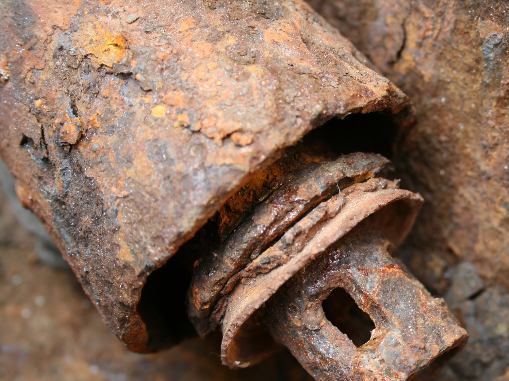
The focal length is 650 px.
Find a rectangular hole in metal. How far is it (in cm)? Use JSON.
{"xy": [348, 316], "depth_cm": 22.9}
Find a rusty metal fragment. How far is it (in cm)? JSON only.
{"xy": [391, 338], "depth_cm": 18.8}
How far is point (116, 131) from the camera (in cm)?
17.9
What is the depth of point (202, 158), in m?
0.167
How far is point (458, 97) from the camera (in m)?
0.232
